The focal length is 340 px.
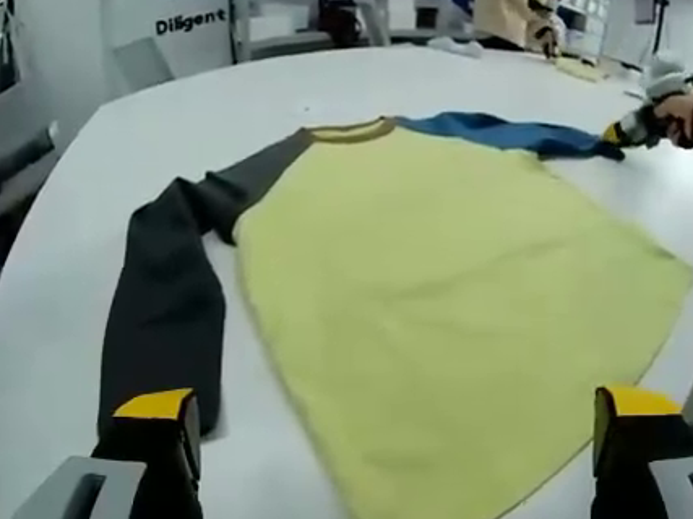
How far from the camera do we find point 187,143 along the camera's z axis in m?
0.442

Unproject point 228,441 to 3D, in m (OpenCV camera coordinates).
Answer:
(-0.067, 0.097, 0.158)

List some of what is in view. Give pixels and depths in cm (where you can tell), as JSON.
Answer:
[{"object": "garment", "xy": [442, 291], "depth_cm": 22.5}, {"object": "white bench", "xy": [52, 258]}]

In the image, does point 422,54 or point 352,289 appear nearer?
point 352,289

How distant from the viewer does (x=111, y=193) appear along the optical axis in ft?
1.166

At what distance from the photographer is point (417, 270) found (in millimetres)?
240

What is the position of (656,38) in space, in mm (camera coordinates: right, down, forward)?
(1803, -1341, 1079)

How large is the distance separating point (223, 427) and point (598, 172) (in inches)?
19.52

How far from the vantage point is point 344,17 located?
1832 millimetres

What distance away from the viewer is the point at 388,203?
0.302 metres

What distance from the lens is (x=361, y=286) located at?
0.230 metres

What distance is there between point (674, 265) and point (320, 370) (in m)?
0.340

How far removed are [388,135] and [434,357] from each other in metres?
0.313

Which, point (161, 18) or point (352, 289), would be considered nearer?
point (352, 289)

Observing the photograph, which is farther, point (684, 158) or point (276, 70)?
point (276, 70)

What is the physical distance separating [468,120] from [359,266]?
0.329 m

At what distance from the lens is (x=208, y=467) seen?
0.481 feet

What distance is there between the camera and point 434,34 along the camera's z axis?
7.071 ft
